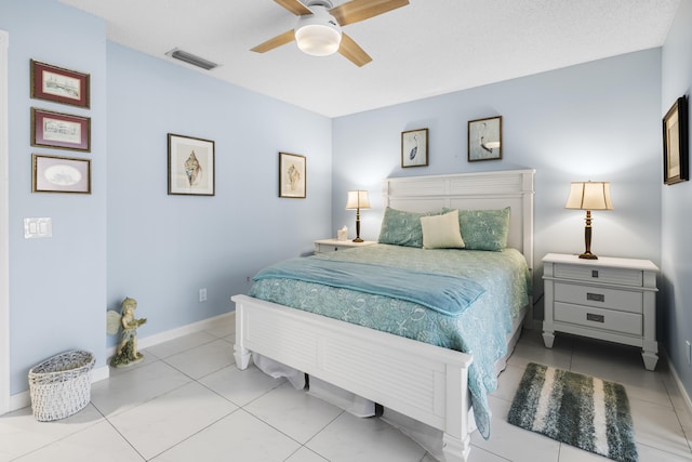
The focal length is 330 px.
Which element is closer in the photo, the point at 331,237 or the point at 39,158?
the point at 39,158

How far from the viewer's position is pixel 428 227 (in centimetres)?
329

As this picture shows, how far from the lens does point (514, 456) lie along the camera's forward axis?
1590 millimetres

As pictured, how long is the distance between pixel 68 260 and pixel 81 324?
44cm

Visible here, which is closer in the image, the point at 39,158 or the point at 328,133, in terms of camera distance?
the point at 39,158

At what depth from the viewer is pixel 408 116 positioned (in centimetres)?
412

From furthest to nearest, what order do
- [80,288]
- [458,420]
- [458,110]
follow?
[458,110] > [80,288] > [458,420]

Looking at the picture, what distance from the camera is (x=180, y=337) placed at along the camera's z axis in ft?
10.1

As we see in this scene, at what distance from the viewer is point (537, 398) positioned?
6.76ft

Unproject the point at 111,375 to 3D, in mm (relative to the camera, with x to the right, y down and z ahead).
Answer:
(-1667, 1032, 2371)

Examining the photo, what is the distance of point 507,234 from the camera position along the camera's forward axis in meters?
3.31

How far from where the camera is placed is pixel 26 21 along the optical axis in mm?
1967

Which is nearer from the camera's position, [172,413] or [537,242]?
[172,413]

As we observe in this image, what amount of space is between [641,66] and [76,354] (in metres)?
4.79

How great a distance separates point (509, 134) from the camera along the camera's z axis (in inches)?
135

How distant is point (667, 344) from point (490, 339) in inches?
70.1

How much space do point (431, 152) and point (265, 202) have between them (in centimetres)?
205

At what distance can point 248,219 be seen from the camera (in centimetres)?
369

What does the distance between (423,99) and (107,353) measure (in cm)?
401

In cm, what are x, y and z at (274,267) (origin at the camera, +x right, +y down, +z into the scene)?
(-52, 26, 240)

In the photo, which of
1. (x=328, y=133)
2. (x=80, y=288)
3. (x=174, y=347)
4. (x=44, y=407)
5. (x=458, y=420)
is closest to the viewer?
(x=458, y=420)

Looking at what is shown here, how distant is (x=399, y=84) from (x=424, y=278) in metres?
2.39

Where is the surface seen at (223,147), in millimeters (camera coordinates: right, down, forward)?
(-1251, -849, 3395)
